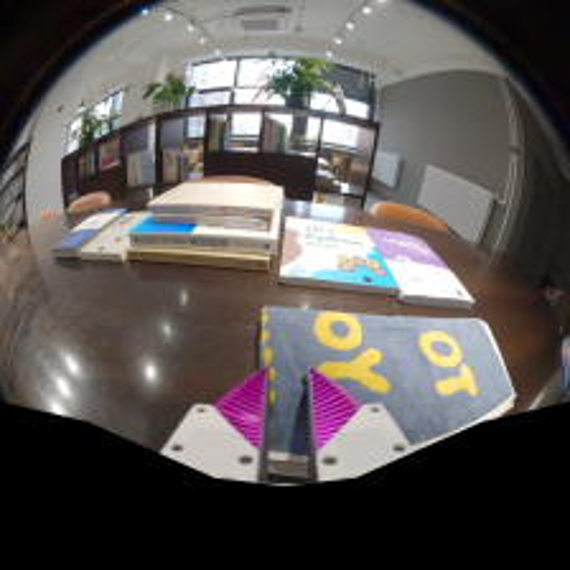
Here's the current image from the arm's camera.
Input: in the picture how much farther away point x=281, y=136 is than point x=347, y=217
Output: 59.6 cm.
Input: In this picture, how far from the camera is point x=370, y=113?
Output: 412.7 cm.
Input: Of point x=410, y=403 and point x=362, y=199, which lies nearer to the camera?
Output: Point x=410, y=403.
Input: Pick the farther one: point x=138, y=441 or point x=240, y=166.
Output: Point x=240, y=166.
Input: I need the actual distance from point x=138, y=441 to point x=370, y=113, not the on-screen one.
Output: 650.7 cm.
